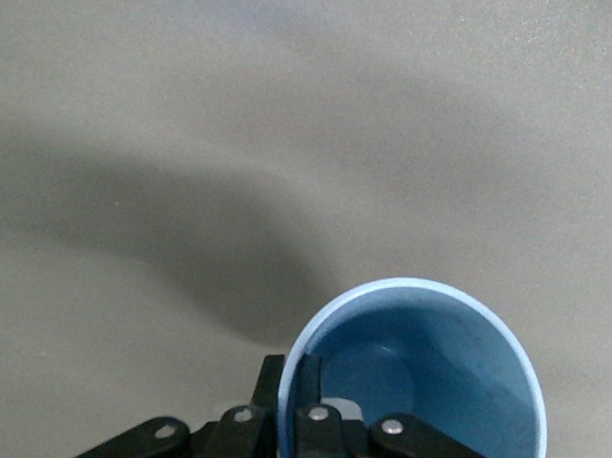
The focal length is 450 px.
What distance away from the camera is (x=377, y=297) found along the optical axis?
0.508 feet

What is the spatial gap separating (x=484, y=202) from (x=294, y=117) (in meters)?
0.119

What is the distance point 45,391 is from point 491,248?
30.8 centimetres

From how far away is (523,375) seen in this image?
14.0 cm

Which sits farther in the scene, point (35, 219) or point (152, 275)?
point (152, 275)

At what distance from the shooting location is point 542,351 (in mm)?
291

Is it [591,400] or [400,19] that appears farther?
[591,400]

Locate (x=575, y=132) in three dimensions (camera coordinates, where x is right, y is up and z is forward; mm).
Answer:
(140, 50, 227)

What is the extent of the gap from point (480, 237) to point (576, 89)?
0.094m

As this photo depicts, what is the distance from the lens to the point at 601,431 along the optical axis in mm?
299

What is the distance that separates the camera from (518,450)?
0.137 m

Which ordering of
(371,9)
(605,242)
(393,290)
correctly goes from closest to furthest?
(393,290)
(371,9)
(605,242)

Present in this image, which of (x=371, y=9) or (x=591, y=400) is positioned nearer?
(x=371, y=9)

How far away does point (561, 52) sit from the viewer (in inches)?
7.90

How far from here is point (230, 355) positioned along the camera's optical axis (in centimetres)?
30.3

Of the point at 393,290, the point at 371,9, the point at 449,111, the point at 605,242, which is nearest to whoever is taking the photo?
the point at 393,290

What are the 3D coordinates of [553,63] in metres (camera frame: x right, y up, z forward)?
(0.115, 0.077, 0.203)

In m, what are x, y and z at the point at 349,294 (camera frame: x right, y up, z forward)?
(0.014, -0.021, 0.143)

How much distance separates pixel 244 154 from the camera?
8.52 inches

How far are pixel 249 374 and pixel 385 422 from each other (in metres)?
0.220

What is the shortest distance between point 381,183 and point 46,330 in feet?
0.709

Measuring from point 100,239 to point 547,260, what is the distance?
10.48 inches

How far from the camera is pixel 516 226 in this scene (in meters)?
0.261
